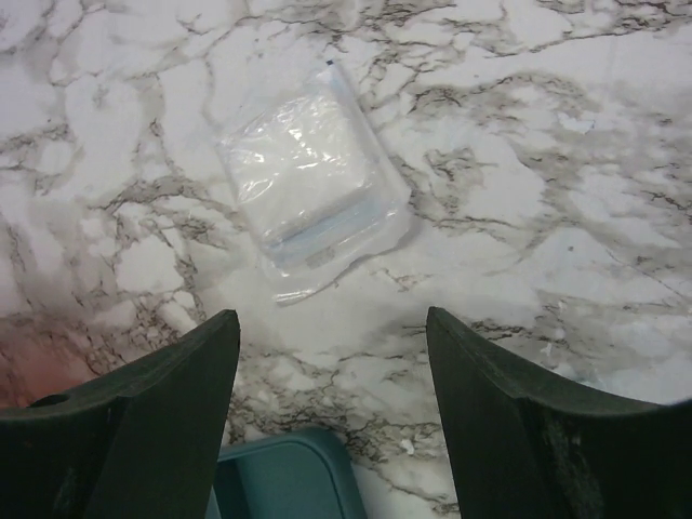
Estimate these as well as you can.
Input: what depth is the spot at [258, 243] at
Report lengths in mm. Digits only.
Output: 250
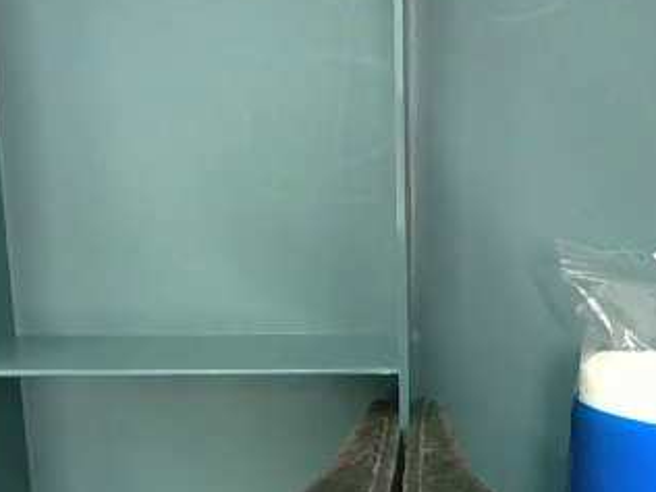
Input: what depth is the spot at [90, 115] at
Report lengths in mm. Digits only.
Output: 148
